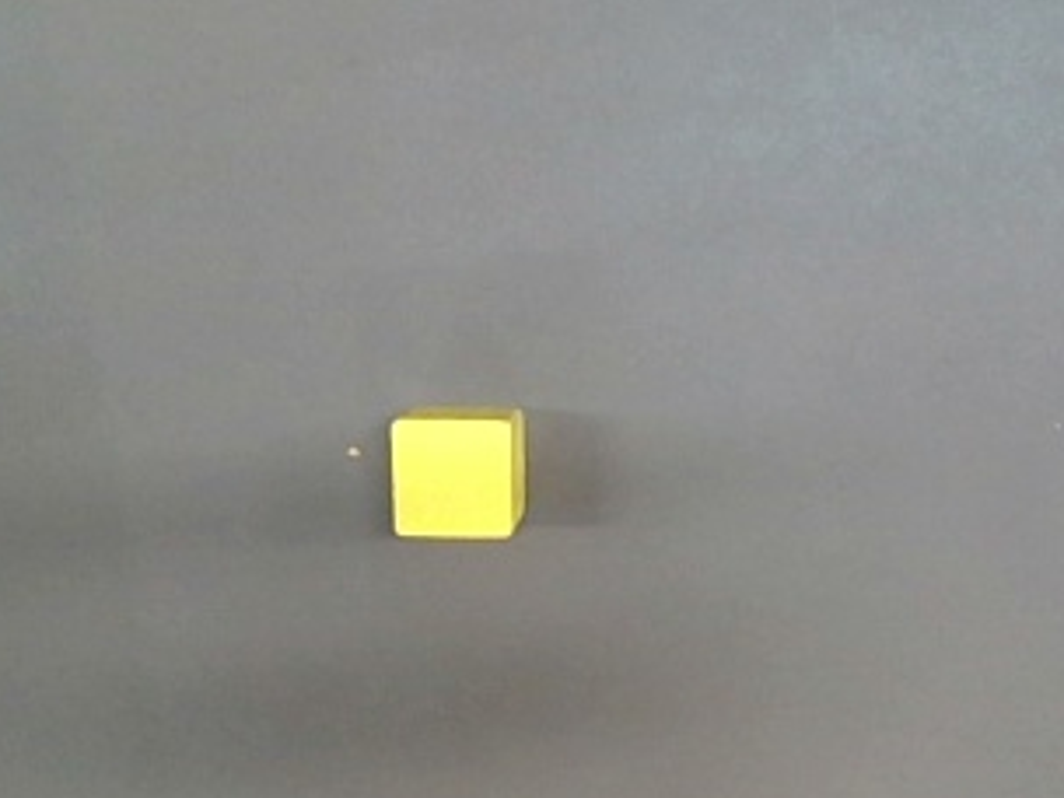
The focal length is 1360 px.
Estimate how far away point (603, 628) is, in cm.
61.3
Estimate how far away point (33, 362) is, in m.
0.598
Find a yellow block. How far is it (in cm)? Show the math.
Location: (456, 460)
Edge pixels: (393, 472), (523, 472)
Size in pixels = 523 − 393 = 130 px
Real size ≈ 5.3 cm
Distance from the camera = focal length × real size ÷ size in pixels = 1360 × 5.3 ÷ 130 = 55.4 cm
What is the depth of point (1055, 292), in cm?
57.9
